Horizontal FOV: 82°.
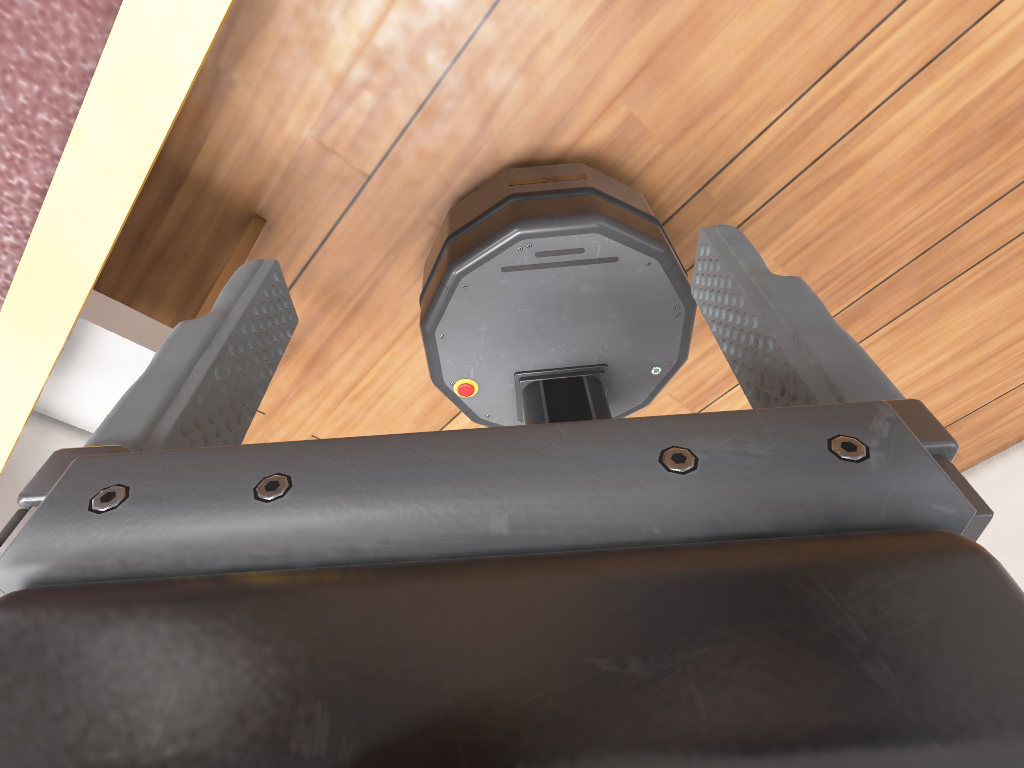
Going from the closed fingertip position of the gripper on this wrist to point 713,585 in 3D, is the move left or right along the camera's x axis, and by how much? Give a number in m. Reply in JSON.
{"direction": "right", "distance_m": 0.026}

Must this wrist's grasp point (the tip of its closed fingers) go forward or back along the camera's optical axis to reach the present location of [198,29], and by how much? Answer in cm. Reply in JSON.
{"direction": "forward", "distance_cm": 14.3}

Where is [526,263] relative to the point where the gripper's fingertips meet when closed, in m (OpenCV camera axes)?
(0.030, -0.170, 0.813)

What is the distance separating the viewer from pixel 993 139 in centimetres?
116.0

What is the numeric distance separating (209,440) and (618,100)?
111.1 cm

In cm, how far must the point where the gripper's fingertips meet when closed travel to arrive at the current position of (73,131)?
31.7

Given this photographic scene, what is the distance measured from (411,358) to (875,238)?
3.543 feet

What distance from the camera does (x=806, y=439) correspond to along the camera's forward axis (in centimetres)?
7.4

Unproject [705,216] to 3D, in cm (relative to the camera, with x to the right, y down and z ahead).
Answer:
(40.4, -34.9, 122.6)

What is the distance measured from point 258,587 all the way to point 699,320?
143.5cm

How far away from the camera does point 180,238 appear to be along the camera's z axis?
3.855 feet

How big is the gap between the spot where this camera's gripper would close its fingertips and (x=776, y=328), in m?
0.076

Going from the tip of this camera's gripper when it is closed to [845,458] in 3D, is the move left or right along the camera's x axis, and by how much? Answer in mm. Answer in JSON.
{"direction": "right", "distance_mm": 46}

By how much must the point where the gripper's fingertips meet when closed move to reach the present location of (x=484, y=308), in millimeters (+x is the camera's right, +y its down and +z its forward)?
(-42, -102, 866)

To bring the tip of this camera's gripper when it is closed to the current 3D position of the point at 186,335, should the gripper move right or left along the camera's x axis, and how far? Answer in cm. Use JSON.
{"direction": "left", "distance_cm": 6.4}

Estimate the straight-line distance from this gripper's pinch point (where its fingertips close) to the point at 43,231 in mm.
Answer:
361

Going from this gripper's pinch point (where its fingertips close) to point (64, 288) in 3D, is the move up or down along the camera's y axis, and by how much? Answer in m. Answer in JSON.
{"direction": "up", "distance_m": 0.035}

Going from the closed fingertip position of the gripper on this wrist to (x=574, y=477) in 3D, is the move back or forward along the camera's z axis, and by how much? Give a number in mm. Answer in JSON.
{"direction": "back", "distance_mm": 90}

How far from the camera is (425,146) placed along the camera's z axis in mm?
1091

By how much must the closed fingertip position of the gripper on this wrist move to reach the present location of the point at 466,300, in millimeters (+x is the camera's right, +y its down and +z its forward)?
(-73, -114, 853)
